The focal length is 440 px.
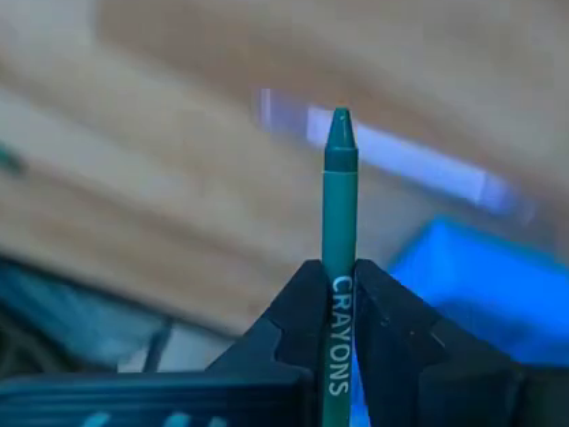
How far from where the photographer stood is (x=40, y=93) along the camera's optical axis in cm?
21.4

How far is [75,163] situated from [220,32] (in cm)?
11.7

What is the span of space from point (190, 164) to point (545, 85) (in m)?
0.169

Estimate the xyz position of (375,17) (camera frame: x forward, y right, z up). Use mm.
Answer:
(169, 35, 76)

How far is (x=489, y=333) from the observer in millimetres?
212

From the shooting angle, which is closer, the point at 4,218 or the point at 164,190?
the point at 164,190

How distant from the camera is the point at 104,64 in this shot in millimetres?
199

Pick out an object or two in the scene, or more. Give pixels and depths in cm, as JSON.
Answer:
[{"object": "green crayon", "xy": [339, 243], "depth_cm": 10.1}]

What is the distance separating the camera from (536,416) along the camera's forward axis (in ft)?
0.117

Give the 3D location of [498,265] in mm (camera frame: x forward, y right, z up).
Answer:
(219, 108, -26)

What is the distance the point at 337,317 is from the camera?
9.9 cm

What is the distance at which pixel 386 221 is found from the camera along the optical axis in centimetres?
24.7

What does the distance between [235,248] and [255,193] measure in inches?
2.01

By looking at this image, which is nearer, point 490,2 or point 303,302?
point 303,302

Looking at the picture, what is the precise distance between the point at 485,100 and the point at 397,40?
48mm

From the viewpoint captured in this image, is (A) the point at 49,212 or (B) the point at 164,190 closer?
(B) the point at 164,190

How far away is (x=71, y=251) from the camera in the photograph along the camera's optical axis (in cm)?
30.3

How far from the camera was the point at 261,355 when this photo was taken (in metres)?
0.063
